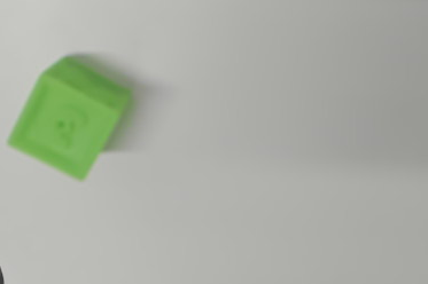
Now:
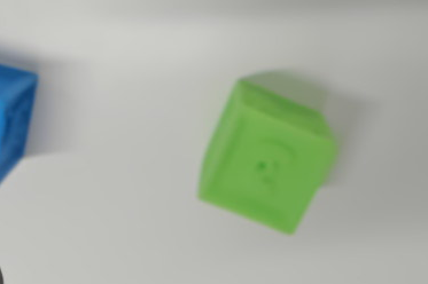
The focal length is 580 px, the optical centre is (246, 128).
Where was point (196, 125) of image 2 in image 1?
[29, 90]
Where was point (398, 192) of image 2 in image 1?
[191, 163]
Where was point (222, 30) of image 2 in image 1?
[52, 16]
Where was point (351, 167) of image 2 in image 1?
[154, 138]
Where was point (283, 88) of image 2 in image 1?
[101, 69]
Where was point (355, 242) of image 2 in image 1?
[155, 199]
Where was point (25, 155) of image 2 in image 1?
out of view
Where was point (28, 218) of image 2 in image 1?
out of view
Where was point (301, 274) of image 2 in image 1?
[111, 221]
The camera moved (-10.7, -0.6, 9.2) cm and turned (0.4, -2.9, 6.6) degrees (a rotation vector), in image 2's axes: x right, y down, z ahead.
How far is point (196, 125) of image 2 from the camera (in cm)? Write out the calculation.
Same point in image 1: (29, 90)
Lens distortion: small
Without the rotation = (29, 90) rotated by (-0.4, 2.9, -6.6) degrees = (59, 118)
Disparity in x = 59 - 196 = -137 px
Pixels from centre = 59 - 246 = -187 px
Depth = (focal length · move right - pixels from centre · move ahead) / disparity = (580 · (-10.7) - (-187) · 9.2) / (-137) = (-6206 - (-1720.4)) / (-137) = -4485.6 / (-137) = 32.7 cm
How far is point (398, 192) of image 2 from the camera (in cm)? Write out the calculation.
Same point in image 1: (191, 163)
Lens distortion: small
Without the rotation = (191, 163) rotated by (-0.4, 2.9, -6.6) degrees = (225, 171)
Disparity in x = 225 - 398 = -173 px
Pixels from centre = 225 - 246 = -21 px
Depth = (focal length · move right - pixels from centre · move ahead) / disparity = (580 · (-10.7) - (-21) · 9.2) / (-173) = (-6206 - (-193.2)) / (-173) = -6012.8 / (-173) = 34.8 cm
